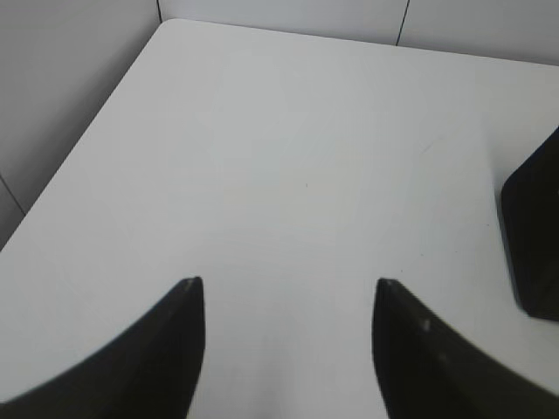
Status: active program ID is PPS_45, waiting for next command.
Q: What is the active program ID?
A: The active program ID is PPS_45.
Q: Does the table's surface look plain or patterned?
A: The table's surface looks plain and smooth, with no bold pattern.
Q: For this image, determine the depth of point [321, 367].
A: 11.8 inches.
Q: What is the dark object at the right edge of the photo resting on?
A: It is resting on the white tabletop.
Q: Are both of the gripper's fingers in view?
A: Yes, both are.
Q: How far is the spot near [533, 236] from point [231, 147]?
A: 11.1 inches.
